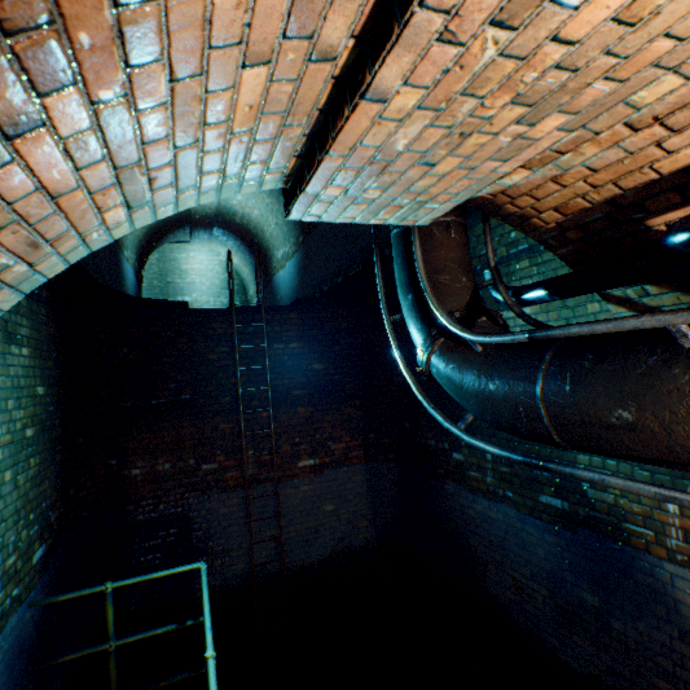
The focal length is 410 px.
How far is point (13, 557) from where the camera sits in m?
3.26

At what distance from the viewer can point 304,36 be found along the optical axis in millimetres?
1021

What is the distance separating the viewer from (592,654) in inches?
146

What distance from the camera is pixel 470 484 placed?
16.9 ft

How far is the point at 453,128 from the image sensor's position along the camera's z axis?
4.45ft

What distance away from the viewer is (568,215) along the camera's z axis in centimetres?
215

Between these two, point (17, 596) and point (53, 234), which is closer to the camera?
point (53, 234)

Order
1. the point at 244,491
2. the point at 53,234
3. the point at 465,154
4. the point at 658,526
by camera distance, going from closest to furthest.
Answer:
the point at 53,234 → the point at 465,154 → the point at 658,526 → the point at 244,491

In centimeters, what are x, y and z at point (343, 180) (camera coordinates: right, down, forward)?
(-1, -66, 167)

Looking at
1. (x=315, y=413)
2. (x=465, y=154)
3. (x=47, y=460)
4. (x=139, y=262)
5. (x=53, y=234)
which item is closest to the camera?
(x=53, y=234)

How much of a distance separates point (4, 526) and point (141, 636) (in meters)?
1.58

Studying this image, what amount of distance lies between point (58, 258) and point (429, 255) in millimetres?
1807

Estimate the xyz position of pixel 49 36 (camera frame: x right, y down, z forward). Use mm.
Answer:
(-511, -533, 714)

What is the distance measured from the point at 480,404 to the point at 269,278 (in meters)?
14.5

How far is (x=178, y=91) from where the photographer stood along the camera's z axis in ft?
3.37

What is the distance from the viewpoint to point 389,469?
6807 millimetres

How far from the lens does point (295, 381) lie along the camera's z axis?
21.5 feet

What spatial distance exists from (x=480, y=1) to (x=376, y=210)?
1163mm

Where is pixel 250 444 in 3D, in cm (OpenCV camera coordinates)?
(-143, 151, 624)

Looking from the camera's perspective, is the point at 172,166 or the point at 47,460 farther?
the point at 47,460

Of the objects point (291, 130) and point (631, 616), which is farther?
point (631, 616)

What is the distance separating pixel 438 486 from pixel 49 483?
4.66m

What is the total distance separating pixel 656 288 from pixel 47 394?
529 cm
